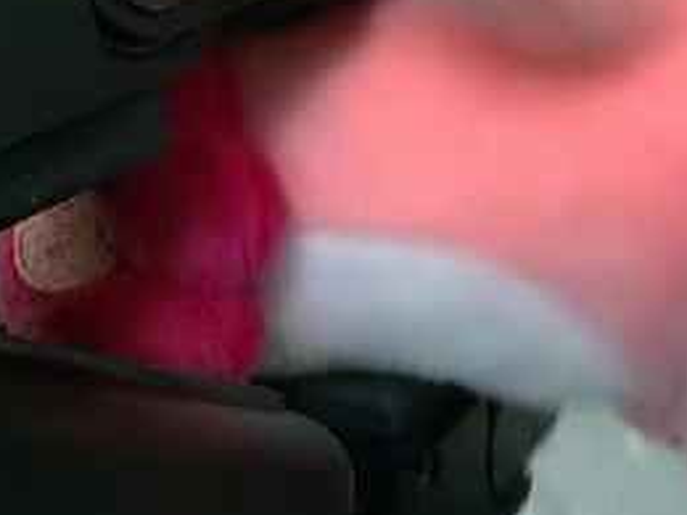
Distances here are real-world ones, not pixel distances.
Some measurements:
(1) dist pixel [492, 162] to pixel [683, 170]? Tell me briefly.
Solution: Estimated: 1.5 cm.
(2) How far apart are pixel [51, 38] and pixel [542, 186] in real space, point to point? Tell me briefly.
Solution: ~4.1 cm
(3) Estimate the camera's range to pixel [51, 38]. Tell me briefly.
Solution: Roughly 7.8 cm from the viewpoint.
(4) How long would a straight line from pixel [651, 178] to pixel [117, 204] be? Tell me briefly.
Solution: Just about 4.5 cm.
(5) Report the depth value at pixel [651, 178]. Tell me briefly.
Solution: Estimated at 8.4 cm.
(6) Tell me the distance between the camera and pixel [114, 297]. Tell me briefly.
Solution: About 9.1 cm from the camera.
